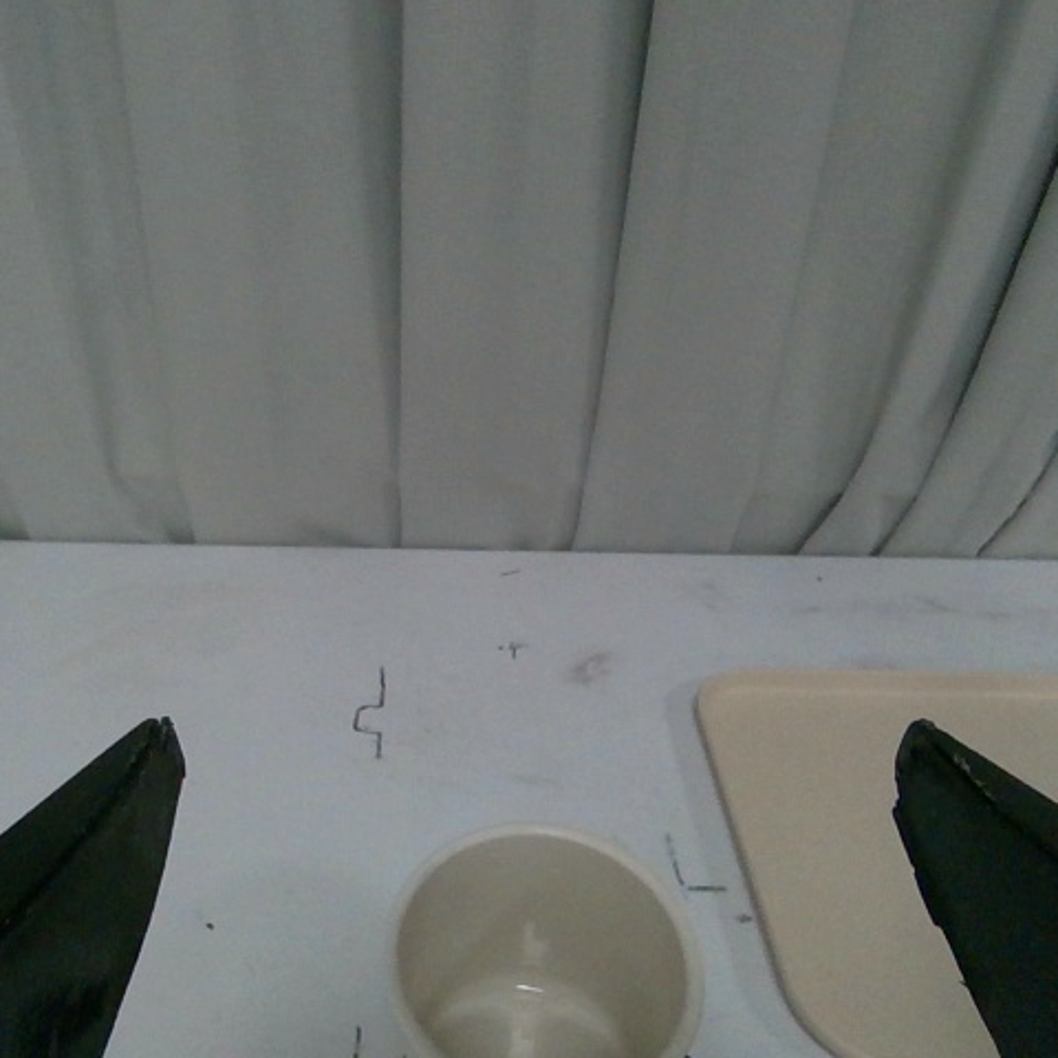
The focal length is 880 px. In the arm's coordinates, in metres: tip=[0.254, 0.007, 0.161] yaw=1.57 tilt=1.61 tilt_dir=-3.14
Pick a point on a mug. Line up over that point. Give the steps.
Mug: pixel (547, 959)
Where the gripper would land: below the picture
Error right in the picture: about 0.040 m
Error up in the picture: about 0.143 m
Picture right, in the arm's axes = (cos(yaw), sin(yaw)) = (cos(1.57), sin(1.57)) = (0.001, 1.000)
Picture up, in the arm's axes = (-sin(yaw), cos(yaw)) = (-1.000, 0.001)
Move = error right * picture right + error up * picture up = 0.040 * (0.001, 1.000) + 0.143 * (-1.000, 0.001) = (-0.143, 0.040) m
Target = tip + move = (0.254, 0.007) + (-0.143, 0.040) = (0.111, 0.047) m
Length of the move = sqrt((-0.143)^2 + 0.040^2) = 0.148 m
Lined up before the move (within 0.02 m)? 0.148 >= 0.02, so no
